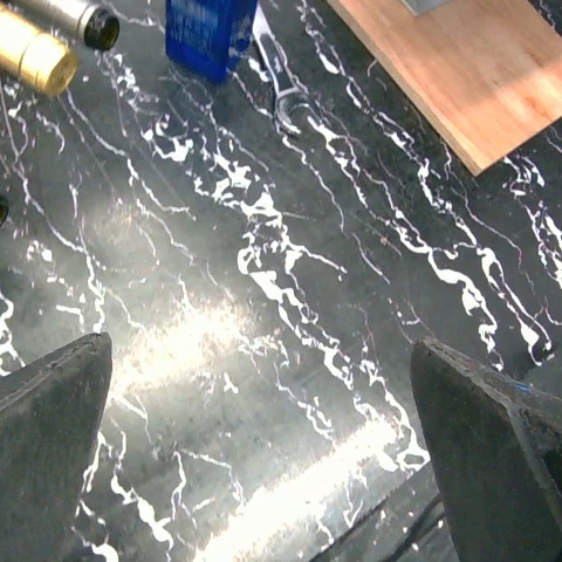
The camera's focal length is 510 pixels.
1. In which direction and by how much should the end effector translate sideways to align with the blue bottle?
Left 4.5 cm
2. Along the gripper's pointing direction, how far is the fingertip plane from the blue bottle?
34.1 cm
